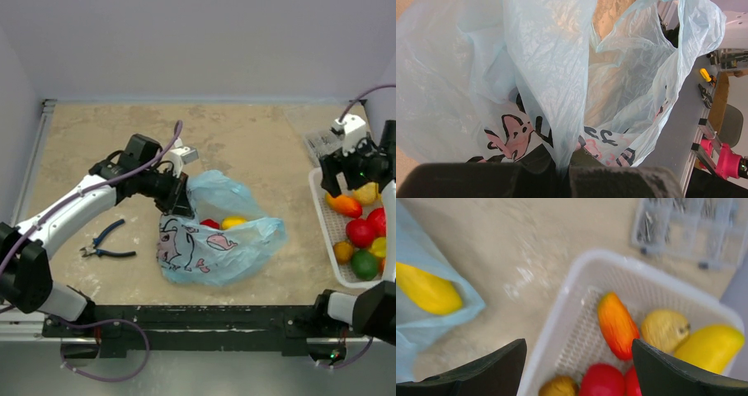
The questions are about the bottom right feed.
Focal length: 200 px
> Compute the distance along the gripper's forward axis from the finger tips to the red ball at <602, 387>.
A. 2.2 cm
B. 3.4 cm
B.
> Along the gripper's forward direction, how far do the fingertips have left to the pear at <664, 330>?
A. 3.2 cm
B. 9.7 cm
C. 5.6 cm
B.
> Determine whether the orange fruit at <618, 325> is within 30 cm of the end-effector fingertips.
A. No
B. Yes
B.
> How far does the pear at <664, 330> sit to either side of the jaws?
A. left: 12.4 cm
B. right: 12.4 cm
B.
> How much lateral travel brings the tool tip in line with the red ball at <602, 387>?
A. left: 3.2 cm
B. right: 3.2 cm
B.
